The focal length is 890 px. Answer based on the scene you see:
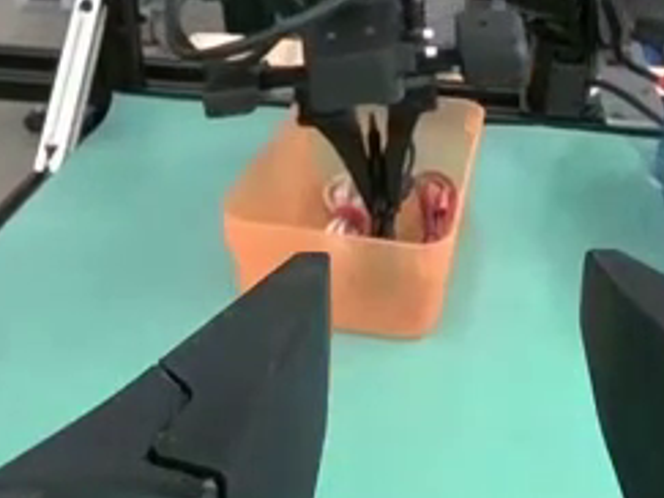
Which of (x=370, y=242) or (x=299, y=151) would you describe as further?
(x=299, y=151)

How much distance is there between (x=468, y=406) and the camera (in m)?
0.446

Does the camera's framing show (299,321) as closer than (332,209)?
Yes

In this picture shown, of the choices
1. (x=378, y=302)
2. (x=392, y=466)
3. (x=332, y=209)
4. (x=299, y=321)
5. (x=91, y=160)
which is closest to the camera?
(x=299, y=321)

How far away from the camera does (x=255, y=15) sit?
1.483 feet

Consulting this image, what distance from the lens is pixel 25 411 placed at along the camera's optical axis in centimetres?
45.5

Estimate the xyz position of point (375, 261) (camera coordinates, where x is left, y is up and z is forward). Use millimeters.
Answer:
(-23, -5, 458)

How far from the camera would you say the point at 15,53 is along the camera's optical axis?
79.7 cm

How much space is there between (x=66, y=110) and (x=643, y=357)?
635 mm

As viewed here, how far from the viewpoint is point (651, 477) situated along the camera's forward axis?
0.285ft

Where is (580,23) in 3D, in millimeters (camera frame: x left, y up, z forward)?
(-187, 169, 642)

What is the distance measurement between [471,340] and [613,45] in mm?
286

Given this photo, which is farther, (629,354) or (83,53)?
(83,53)

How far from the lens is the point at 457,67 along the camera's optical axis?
0.489 meters

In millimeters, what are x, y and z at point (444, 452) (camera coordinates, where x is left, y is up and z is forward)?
(-53, -93, 424)

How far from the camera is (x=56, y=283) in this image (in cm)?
54.1

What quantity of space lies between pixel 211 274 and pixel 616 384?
1.511 ft

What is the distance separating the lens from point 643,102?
681 millimetres

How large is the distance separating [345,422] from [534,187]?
25.5cm

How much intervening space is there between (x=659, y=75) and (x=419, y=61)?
30.0 centimetres

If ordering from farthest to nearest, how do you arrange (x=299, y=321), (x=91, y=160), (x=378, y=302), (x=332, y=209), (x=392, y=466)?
(x=91, y=160), (x=332, y=209), (x=378, y=302), (x=392, y=466), (x=299, y=321)

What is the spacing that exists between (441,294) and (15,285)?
25.1 cm

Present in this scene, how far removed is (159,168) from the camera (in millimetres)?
654
